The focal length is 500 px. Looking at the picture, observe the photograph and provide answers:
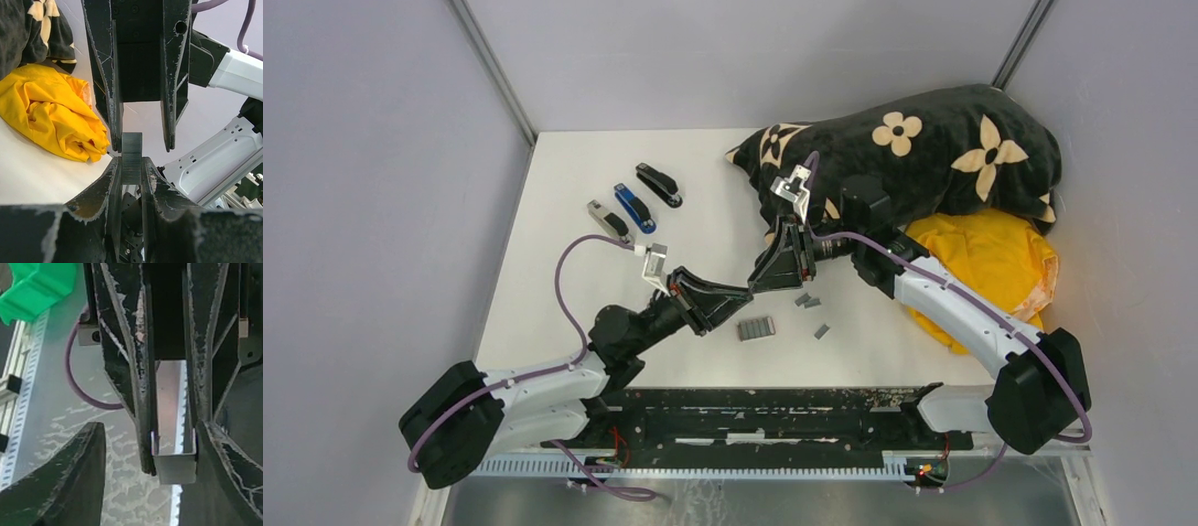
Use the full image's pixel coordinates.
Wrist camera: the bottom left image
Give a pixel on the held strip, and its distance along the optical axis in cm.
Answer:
(175, 469), 15.9 cm

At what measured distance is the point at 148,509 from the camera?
1.742ft

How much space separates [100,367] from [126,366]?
1.677ft

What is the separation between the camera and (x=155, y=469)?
0.530ft

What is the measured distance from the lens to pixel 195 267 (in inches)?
6.78

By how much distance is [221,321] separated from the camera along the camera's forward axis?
18.5 centimetres

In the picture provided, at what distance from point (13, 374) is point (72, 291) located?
0.608ft

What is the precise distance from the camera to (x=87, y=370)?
733mm

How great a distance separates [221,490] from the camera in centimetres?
9.6

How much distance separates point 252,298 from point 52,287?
435 mm

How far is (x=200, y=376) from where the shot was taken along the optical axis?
16.3 cm

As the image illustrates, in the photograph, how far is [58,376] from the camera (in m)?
0.79

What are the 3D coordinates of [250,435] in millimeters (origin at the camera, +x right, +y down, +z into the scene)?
(114, 38, 470)

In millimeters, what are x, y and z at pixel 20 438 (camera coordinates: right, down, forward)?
(-175, 69, 803)

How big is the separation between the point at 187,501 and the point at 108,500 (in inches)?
4.76
